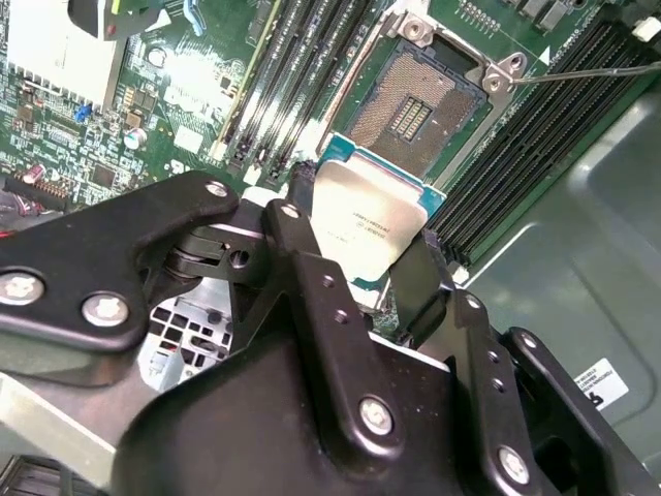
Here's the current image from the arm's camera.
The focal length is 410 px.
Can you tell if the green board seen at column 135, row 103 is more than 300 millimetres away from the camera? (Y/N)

N

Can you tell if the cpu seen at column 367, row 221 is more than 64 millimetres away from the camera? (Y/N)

Y

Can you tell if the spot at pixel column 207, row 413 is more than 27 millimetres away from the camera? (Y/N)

Y

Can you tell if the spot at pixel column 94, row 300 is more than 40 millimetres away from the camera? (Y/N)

Y

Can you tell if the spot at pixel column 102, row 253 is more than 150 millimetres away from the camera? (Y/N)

N

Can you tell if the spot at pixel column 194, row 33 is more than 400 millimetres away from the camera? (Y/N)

N

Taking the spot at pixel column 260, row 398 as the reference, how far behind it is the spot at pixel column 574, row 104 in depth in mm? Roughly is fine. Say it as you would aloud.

One hundred thirty-five millimetres

